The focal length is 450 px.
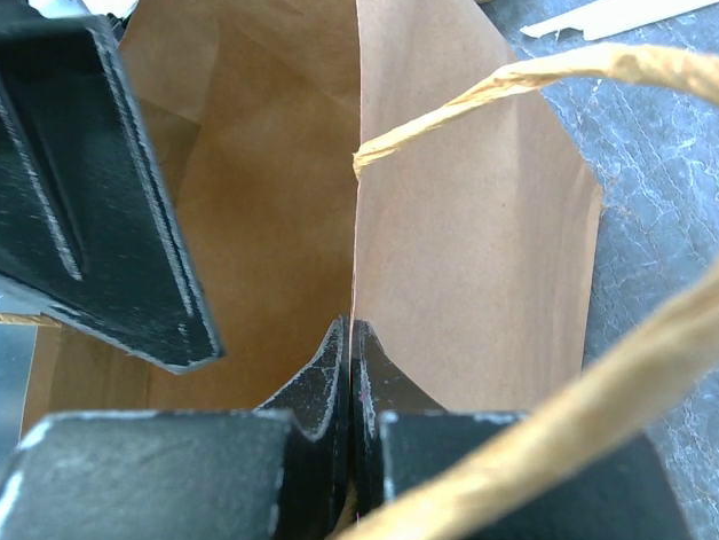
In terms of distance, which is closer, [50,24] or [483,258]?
[50,24]

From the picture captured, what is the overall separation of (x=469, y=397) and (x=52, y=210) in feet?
0.523

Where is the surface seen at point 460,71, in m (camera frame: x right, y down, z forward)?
(0.043, -0.083, 0.188)

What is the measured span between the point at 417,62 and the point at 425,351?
109mm

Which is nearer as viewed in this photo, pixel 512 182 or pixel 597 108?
pixel 512 182

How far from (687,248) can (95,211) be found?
0.414m

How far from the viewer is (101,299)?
0.343 ft

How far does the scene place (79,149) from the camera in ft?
0.337

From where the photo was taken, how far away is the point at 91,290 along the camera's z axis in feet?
0.341

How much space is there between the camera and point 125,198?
0.347 feet

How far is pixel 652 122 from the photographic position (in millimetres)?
384

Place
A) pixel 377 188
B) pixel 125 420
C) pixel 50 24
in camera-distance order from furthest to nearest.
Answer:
pixel 377 188
pixel 50 24
pixel 125 420

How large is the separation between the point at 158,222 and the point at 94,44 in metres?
0.040

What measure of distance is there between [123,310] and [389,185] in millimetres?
94

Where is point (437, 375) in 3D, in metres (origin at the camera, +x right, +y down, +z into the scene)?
(0.030, 0.041, 0.173)

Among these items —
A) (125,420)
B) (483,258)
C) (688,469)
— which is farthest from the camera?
(688,469)

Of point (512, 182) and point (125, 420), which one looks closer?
point (125, 420)

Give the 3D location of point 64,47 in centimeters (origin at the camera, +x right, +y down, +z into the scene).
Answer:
(-6.2, -4.7, 9.4)

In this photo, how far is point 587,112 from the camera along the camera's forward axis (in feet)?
1.321

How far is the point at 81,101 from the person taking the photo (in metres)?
0.101

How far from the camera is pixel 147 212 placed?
10.7cm

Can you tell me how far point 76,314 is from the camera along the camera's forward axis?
0.336ft

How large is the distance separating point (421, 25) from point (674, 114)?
1.069 feet
